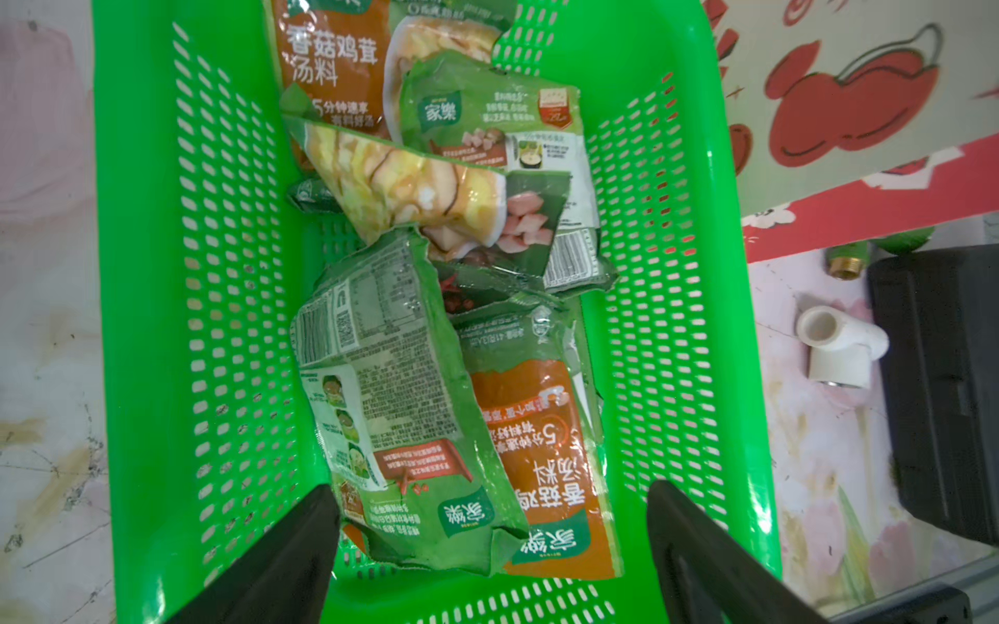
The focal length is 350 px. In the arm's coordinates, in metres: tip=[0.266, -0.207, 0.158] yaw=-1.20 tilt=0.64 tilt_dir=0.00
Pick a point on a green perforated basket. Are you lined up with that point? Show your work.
Green perforated basket: pixel (140, 269)
Spot straight below the gripper: (462, 451)
Error right in the image ≈ -0.110 m
Error up in the image ≈ 0.064 m
Image right, in the arm's axes = (cos(yaw), sin(yaw)) = (cos(-1.20), sin(-1.20)) = (0.362, -0.932)
Image up, in the arm's axes = (-sin(yaw), cos(yaw)) = (0.932, 0.362)
Move = error right * image right + error up * image up = -0.110 * (0.362, -0.932) + 0.064 * (0.932, 0.362) = (0.020, 0.126) m
Target = tip + move = (0.266, -0.207) + (0.020, 0.126) = (0.286, -0.081) m
Length of the move = sqrt(0.020^2 + 0.126^2) = 0.128 m
Lined up (within 0.02 m)? 0.128 >= 0.02, so no
